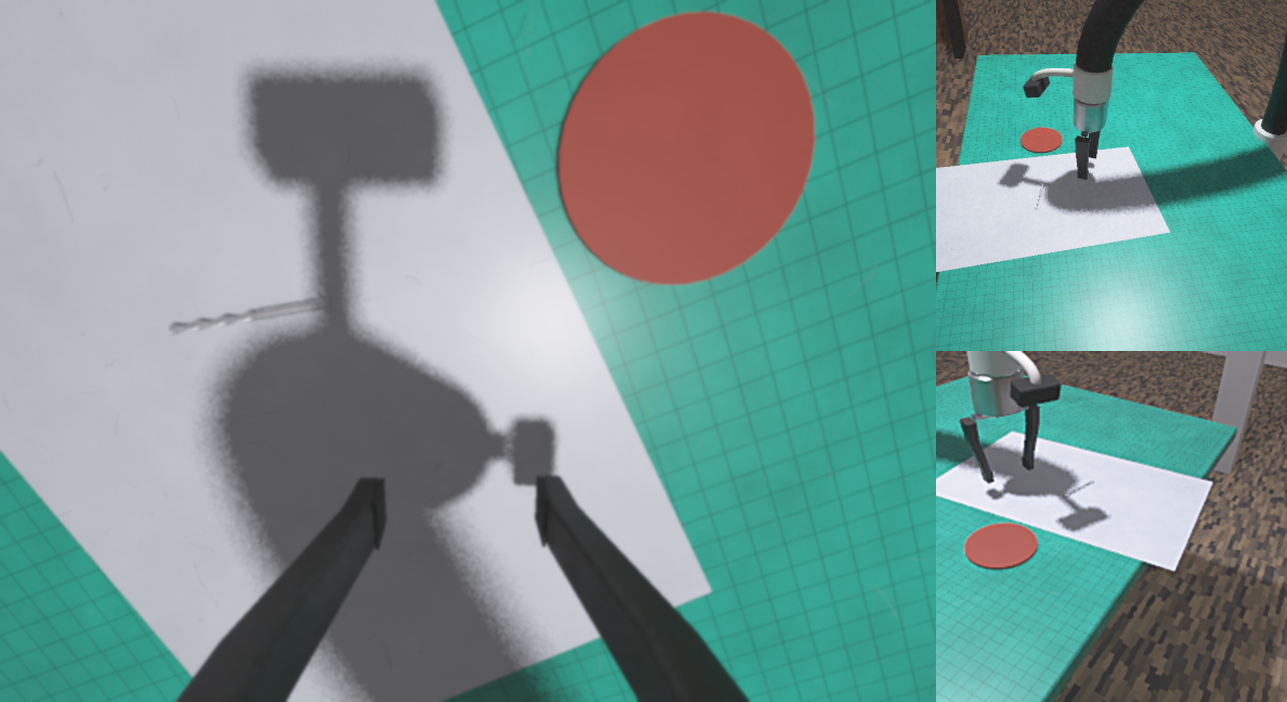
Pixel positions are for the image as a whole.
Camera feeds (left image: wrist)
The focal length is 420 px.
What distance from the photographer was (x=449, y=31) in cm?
15.3

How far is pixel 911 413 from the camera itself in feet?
0.611

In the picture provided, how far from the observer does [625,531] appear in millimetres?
201

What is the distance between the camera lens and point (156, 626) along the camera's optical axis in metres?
0.217

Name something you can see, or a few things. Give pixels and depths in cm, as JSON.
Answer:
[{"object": "coaster", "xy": [686, 148], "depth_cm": 15.8}]

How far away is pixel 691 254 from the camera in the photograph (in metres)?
0.167

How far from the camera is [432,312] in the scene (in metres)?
0.177

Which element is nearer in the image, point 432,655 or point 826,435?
point 826,435

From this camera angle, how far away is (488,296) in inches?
6.91

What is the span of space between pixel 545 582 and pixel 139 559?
0.202m

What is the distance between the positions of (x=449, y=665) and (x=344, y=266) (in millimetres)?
211

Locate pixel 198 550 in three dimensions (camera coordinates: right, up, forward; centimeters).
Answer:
(-13.3, -9.8, 20.6)

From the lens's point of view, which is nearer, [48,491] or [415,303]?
[415,303]

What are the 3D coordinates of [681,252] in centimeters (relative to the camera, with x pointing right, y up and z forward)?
(8.5, 3.9, 16.7)

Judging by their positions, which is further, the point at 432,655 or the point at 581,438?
the point at 432,655

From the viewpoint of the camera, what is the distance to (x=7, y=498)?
0.200 m

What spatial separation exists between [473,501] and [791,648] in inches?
7.30

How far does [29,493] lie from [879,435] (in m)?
0.396
